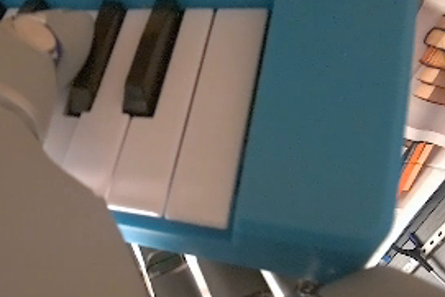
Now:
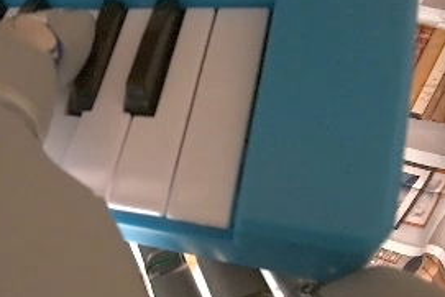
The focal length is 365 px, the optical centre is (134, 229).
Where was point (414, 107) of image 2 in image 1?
hidden
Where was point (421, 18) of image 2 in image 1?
out of view
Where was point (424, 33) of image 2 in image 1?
out of view
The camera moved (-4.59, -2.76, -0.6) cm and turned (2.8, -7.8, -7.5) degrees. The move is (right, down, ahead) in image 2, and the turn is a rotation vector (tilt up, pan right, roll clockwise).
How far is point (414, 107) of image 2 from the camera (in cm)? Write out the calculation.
Same point in image 1: hidden, so can't triangulate
Depth by eye ≈ 51.2 cm
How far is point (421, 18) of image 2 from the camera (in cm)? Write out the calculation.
Same point in image 1: out of view, so can't triangulate
Depth by eye ≈ 45.9 cm
